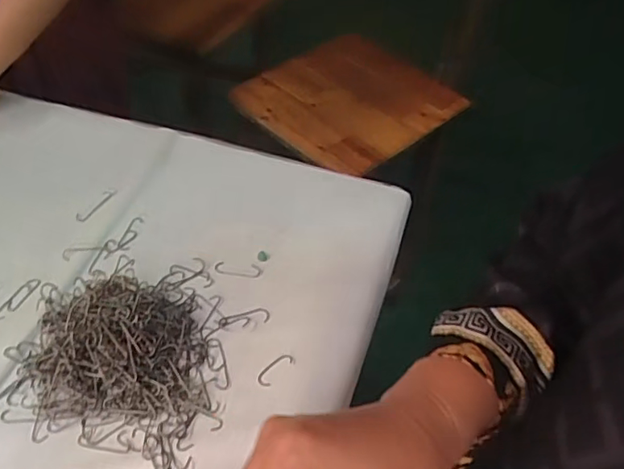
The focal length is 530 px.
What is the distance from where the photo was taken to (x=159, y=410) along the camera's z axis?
0.38 metres

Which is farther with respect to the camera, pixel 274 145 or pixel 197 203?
pixel 274 145

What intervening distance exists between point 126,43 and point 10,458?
39.84 inches

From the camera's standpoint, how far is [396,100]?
103.1 cm

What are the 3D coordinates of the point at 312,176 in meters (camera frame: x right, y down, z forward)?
(-0.004, -0.060, 0.570)

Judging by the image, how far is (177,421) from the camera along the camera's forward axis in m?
0.38

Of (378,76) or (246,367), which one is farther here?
(378,76)

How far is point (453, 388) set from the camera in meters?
0.27

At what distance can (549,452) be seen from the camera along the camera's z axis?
0.804 feet

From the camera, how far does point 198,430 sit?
0.38 meters

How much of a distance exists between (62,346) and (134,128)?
0.974ft

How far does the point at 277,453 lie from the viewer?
21.6 centimetres

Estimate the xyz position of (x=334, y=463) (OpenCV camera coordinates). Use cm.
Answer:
(0.8, 9.5, 21.6)

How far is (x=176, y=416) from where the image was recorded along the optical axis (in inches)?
15.11

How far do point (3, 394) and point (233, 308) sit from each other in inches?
7.75

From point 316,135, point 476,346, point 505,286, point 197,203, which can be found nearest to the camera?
point 476,346

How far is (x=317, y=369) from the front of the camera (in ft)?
1.39

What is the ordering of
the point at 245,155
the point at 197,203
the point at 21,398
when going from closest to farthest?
the point at 21,398, the point at 197,203, the point at 245,155

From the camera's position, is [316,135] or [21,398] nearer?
[21,398]

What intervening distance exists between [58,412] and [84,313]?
7.8 centimetres

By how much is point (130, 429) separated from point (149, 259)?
0.16 meters

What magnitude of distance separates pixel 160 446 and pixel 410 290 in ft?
3.40

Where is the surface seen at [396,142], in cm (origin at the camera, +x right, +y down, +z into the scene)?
(12.6, -14.3, 87.5)
